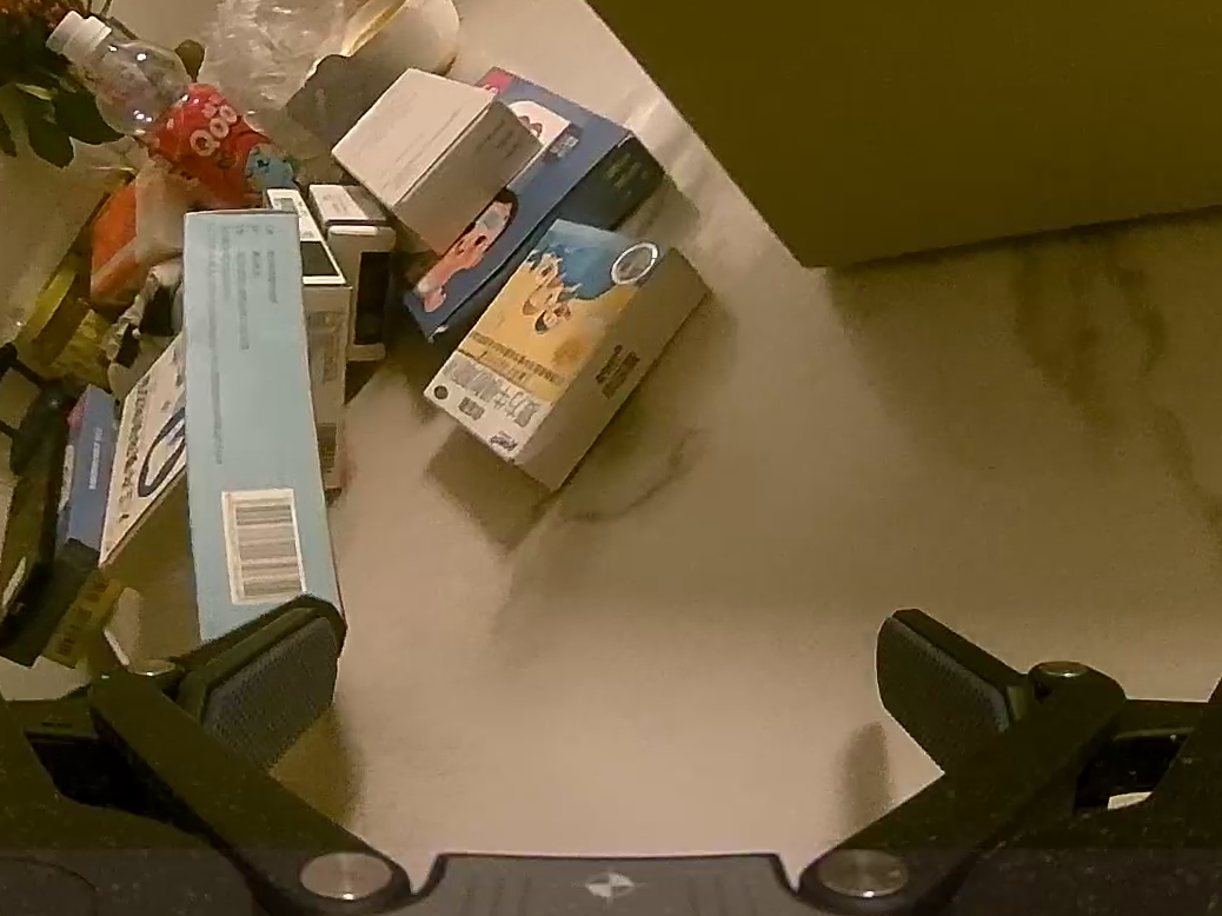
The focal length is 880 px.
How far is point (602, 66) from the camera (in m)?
0.41
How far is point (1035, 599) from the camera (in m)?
0.15
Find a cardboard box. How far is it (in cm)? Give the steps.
Pixel: (589, 311)
Edge pixels: (487, 445), (641, 241)
Apparent span = sqrt((641 - 487)^2 + (445 - 241)^2) = 256 px
True span ≈ 7.7 cm
Depth = focal length * true span / apparent span = 880 * 7.7 / 256 = 26.5 cm
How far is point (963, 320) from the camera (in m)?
0.20
